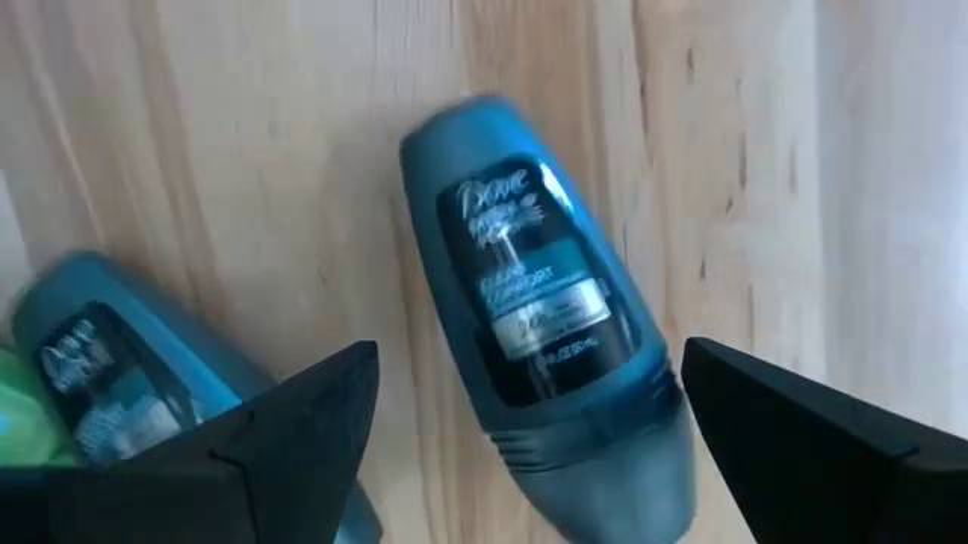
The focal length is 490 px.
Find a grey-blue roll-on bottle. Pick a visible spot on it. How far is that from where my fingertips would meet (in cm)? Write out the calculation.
Where the fingertips would meet: at (541, 356), depth ~ 10.9 cm
Grey-blue roll-on bottle: at (555, 342), depth ~ 9.4 cm
Forward = object depth - fingertip depth = 9.4 - 10.9 = -1.5 cm
Right of the fingertips ~ 0.1 cm
Down from the fingertips ~ -0.5 cm
Total distance = sqrt(forward**2 + right**2 + down**2) = sqrt((-1.5)**2 + 0.1**2 + (-0.5)**2) = 1.6 cm
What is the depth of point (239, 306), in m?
0.135
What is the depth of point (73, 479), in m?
0.037
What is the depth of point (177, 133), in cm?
12.7
